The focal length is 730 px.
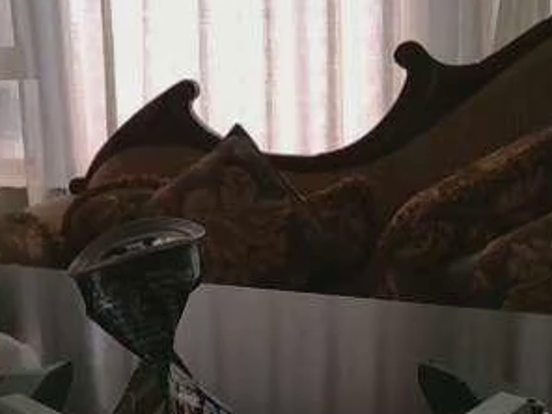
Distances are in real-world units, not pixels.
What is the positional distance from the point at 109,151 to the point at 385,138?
709 millimetres

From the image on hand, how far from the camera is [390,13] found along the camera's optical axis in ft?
7.304

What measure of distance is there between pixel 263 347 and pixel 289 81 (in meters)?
1.997

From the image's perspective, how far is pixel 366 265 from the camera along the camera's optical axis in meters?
1.512

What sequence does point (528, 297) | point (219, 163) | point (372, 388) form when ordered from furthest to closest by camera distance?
point (219, 163) → point (528, 297) → point (372, 388)

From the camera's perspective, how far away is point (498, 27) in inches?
84.65

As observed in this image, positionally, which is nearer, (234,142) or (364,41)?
(234,142)

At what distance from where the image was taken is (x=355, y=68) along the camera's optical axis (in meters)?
2.294

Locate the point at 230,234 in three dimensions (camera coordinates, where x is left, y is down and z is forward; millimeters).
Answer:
(92, 54, 1441)

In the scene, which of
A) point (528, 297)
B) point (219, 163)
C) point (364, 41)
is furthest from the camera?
point (364, 41)

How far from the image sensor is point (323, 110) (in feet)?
7.708

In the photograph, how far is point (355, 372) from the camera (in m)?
0.396

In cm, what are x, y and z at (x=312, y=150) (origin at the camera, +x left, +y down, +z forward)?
(-11.2, -18.3, 237.9)

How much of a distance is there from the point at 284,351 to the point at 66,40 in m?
2.353

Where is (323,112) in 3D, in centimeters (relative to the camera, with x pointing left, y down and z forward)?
(-14.7, -29.9, 235.1)

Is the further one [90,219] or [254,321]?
[90,219]

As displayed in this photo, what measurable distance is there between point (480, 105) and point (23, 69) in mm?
1720

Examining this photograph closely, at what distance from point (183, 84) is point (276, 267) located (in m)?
0.641

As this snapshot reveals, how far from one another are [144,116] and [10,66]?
41.37 inches

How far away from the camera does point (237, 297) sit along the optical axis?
0.503m

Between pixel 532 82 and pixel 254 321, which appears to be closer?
pixel 254 321

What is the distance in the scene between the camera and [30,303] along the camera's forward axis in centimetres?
50.4

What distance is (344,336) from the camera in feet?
1.447
